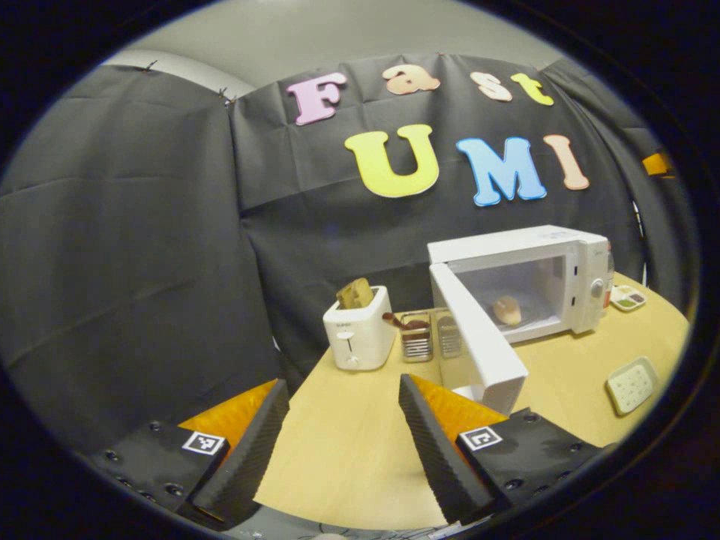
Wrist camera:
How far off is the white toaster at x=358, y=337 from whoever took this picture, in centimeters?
Roughly 52.0 cm

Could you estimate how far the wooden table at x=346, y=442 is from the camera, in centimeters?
Roughly 31.8 cm

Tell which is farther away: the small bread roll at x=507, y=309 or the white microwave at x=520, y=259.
The small bread roll

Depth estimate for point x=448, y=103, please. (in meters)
Roughly 0.748 m

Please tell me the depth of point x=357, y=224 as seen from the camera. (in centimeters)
Roughly 85.3 cm

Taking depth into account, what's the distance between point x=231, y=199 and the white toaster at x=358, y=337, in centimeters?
Roughly 74.2 cm

